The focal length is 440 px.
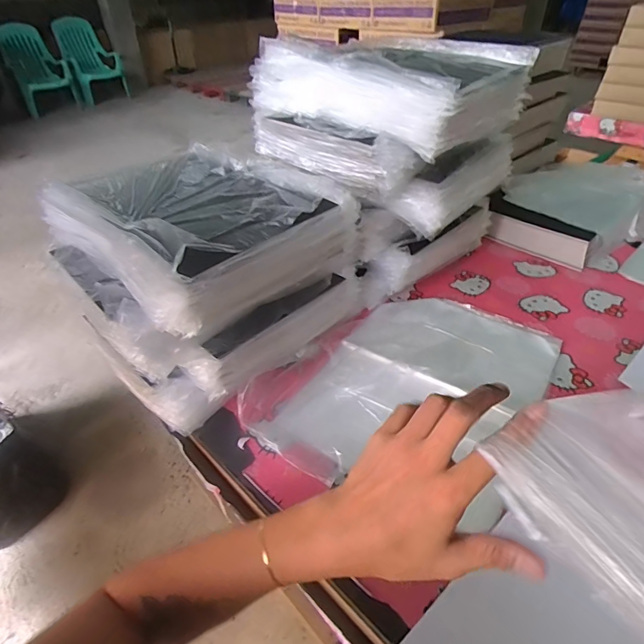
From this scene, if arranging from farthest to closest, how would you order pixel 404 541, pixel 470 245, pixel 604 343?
pixel 470 245, pixel 604 343, pixel 404 541

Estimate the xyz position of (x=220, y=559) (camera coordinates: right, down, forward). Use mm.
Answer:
(-78, 181, 333)

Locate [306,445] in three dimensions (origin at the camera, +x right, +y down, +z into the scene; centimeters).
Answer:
(-2.1, 17.3, 61.2)

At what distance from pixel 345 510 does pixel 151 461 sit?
1.507 meters

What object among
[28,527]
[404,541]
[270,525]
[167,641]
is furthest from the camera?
[28,527]

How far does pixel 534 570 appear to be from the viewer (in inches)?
10.43

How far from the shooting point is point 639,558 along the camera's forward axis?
21.5 centimetres

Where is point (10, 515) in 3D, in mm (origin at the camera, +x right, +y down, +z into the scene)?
(-982, 611, 1374)

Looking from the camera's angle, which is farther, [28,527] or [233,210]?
[28,527]

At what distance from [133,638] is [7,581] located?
1.394m

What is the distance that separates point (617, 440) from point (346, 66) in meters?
0.676

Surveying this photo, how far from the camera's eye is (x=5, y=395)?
2152 millimetres

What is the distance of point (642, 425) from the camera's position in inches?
9.80

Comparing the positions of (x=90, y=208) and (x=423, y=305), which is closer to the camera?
(x=90, y=208)

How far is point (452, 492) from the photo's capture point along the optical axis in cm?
28.2

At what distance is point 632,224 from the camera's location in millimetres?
1044

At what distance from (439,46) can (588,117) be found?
5.193ft

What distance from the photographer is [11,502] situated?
136.7 cm

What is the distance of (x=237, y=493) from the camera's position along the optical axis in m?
0.578

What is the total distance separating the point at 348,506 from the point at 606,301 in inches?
31.21

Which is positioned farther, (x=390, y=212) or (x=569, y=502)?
(x=390, y=212)

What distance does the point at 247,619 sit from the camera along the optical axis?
47.67 inches

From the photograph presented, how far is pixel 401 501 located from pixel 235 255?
0.335 m
